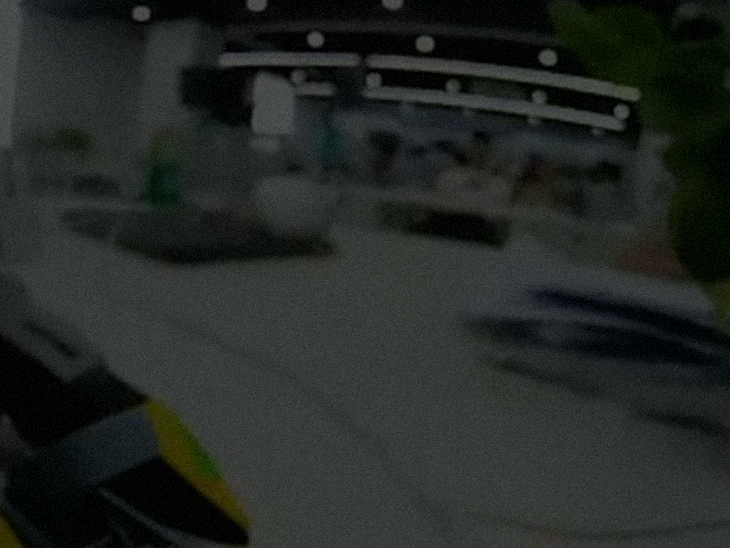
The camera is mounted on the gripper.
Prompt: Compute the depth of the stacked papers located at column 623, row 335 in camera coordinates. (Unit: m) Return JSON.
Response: {"answer_m": 0.37}

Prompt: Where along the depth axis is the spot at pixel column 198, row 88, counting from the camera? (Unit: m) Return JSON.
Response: {"answer_m": 4.05}

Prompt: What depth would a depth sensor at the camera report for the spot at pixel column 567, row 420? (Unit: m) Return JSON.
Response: {"answer_m": 0.27}

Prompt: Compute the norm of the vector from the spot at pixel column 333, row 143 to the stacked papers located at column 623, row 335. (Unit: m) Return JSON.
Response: {"answer_m": 3.65}

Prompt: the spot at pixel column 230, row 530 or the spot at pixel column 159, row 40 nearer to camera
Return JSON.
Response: {"answer": "spot at pixel column 230, row 530"}

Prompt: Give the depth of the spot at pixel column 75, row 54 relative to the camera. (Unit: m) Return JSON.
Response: {"answer_m": 5.00}

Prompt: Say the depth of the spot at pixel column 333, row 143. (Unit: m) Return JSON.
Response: {"answer_m": 3.87}

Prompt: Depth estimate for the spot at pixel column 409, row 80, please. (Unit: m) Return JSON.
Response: {"answer_m": 5.44}

